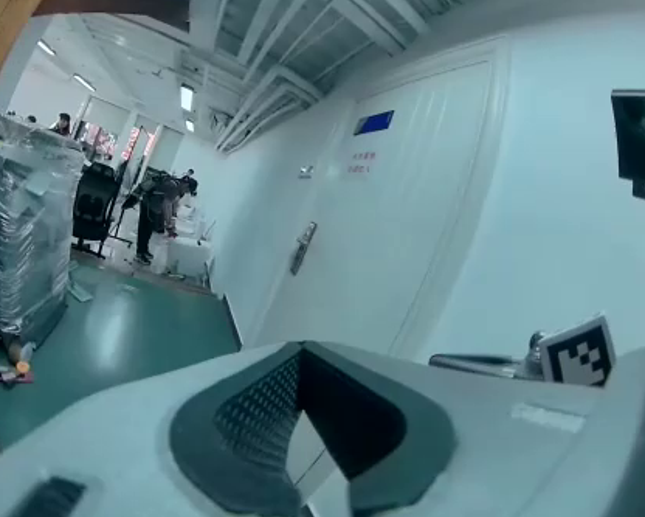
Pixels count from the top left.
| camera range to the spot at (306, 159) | 166.5 cm. |
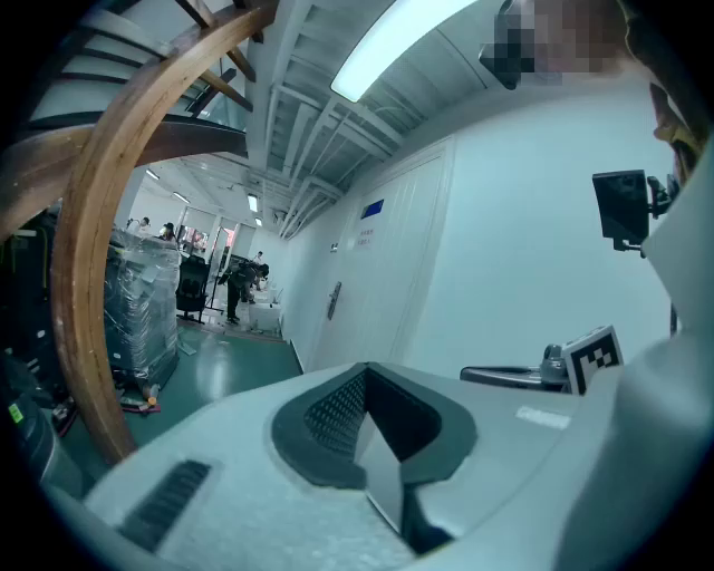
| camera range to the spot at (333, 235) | 184.6 cm. |
